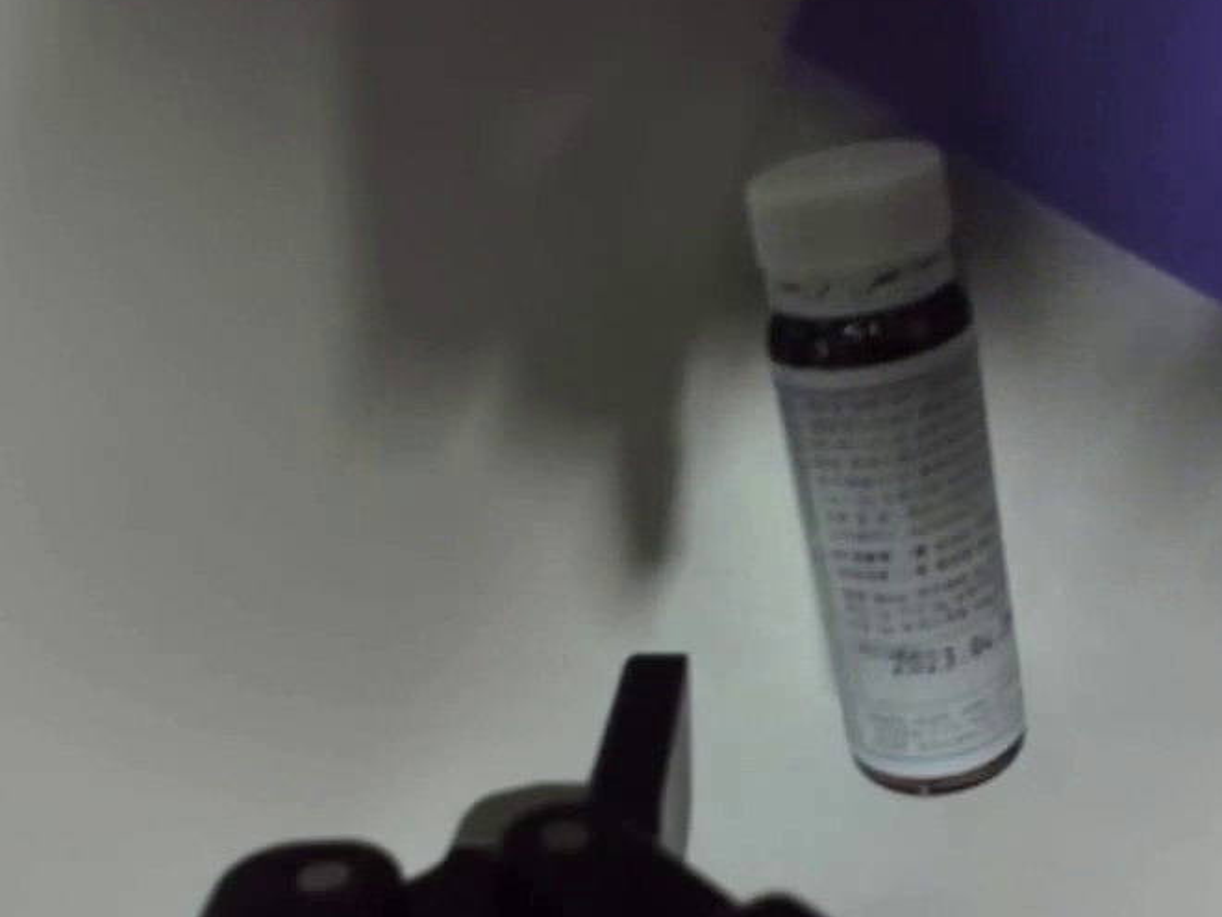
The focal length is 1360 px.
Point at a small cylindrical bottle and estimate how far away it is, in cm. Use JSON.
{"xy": [869, 312], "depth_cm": 14.7}
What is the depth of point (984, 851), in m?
0.206
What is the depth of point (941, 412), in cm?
15.2
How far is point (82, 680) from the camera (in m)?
0.187
